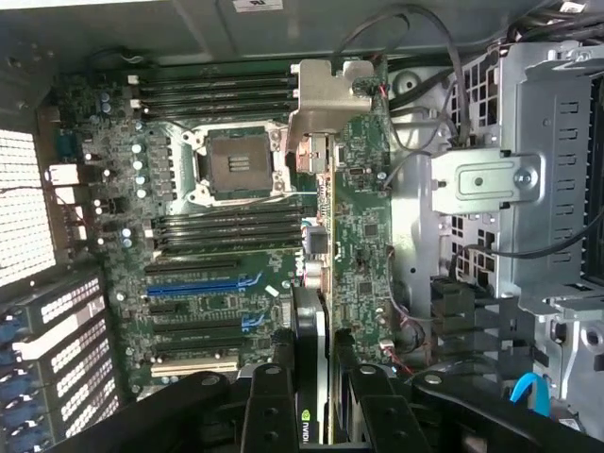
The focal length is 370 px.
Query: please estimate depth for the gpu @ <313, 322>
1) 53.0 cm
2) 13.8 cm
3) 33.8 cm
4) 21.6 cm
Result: 2
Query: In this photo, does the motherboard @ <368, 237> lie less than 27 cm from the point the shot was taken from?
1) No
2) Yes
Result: 1
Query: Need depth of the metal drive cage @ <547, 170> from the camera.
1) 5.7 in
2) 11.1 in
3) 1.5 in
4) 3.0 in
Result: 2
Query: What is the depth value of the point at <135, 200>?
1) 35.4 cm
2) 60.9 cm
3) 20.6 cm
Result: 1
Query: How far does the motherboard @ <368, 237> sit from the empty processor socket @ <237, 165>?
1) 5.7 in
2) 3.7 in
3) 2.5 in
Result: 1
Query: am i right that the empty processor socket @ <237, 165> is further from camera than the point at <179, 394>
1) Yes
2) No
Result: 1
